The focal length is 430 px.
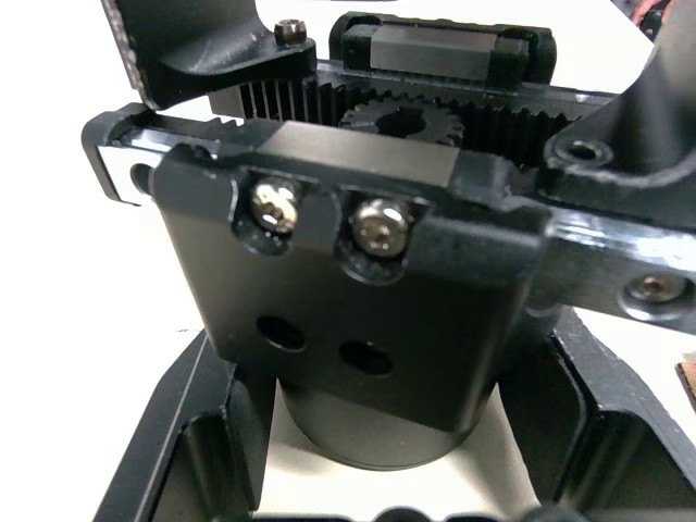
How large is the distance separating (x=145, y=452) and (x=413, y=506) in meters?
0.049

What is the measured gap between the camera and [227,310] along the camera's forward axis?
0.054 meters

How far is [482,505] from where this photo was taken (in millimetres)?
78

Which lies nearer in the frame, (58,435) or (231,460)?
(231,460)

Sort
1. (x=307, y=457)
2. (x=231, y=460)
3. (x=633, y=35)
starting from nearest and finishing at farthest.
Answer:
(x=231, y=460) < (x=307, y=457) < (x=633, y=35)

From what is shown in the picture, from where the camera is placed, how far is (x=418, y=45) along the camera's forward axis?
64 mm

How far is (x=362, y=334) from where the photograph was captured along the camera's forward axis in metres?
0.049

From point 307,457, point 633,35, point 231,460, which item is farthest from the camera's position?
point 633,35

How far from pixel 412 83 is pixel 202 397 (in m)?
0.055

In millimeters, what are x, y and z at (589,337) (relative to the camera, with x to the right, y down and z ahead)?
(38, 13, 66)

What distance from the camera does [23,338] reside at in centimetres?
10.3

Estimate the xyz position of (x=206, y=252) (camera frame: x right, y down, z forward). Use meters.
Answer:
(-0.016, 0.000, 0.050)

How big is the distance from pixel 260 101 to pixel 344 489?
71mm

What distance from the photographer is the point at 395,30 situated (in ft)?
0.220

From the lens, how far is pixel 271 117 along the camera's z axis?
71 mm

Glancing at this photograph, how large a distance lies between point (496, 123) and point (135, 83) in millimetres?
50

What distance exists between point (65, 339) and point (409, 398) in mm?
89

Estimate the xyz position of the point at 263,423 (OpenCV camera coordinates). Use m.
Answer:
(-0.014, 0.028, 0.072)

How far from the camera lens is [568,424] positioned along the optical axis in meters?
0.061

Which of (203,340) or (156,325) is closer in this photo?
(203,340)

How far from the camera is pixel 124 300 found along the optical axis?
0.361 ft

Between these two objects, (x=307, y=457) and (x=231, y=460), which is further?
(x=307, y=457)
